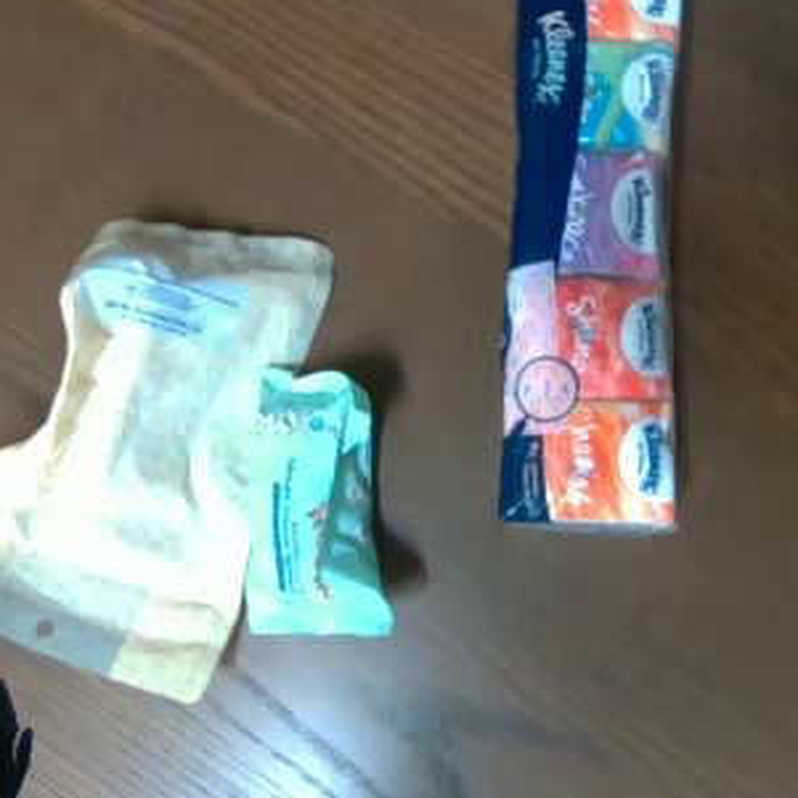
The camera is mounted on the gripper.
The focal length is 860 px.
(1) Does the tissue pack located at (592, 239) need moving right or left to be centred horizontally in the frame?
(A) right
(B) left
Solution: B
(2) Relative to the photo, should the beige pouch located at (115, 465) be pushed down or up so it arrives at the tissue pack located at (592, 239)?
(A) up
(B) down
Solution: A
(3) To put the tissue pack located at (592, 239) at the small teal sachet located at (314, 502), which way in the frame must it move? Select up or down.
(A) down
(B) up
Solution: A
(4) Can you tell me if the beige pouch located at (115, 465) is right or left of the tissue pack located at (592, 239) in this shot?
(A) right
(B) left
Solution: B
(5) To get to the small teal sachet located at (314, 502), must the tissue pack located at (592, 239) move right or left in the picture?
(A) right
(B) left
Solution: B
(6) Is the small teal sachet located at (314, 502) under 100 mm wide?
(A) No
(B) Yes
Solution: B
